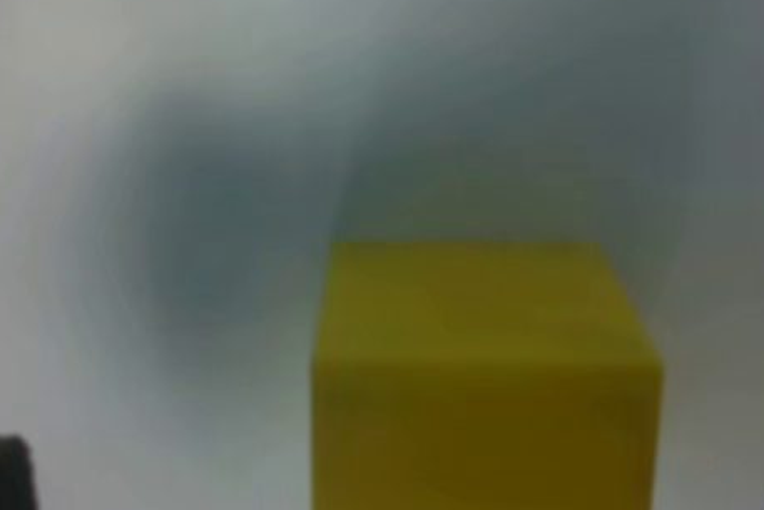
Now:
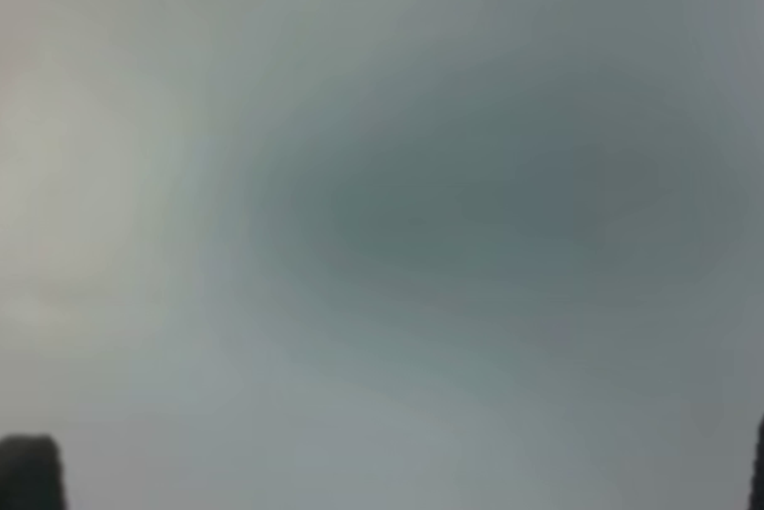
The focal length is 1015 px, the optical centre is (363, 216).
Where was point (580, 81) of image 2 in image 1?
out of view
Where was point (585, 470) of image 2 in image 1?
[57, 342]
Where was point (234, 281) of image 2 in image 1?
out of view
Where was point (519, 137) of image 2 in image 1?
out of view
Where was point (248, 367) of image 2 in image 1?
out of view
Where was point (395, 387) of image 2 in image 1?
out of view
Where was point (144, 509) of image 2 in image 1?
out of view
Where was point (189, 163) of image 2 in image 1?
out of view
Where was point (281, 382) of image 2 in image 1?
out of view
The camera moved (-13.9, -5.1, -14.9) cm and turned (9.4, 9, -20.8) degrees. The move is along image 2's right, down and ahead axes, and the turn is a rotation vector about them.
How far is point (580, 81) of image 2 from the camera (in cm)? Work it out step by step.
Same point in image 1: out of view, so can't triangulate
Depth ≈ 27.4 cm
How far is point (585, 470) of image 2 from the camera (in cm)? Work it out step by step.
Same point in image 1: (57, 342)
Lens distortion: small
Corrected for the turn = (57, 342) rotated by (-9.4, -9, 20.8) degrees = (-194, 366)
Parallax in x = -194 − 585 = -779 px
Pixels from centre = -194 − 363 = -557 px
Depth = (focal length × move right − pixels from centre × move ahead) ÷ parallax = (1015 × (-13.9) − (-557) × (-14.9)) ÷ (-779) = (-14108.5 − 8299.3) ÷ (-779) = -22407.8 ÷ (-779) = 28.8 cm
